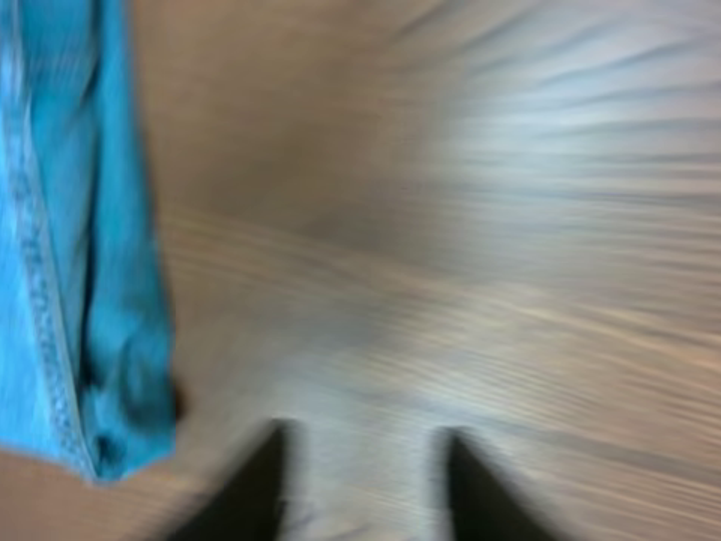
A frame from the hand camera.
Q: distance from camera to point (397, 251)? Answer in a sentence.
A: The camera is separated from point (397, 251) by 23.9 centimetres.
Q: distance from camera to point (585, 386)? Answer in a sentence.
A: The camera is separated from point (585, 386) by 24.8 centimetres.
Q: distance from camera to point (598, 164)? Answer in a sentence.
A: The camera is separated from point (598, 164) by 21.7 centimetres.
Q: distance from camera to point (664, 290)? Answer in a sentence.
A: The camera is separated from point (664, 290) by 23.0 centimetres.
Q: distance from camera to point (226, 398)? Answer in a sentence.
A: The camera is separated from point (226, 398) by 27.5 centimetres.
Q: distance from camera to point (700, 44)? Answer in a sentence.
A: The camera is separated from point (700, 44) by 19.9 centimetres.
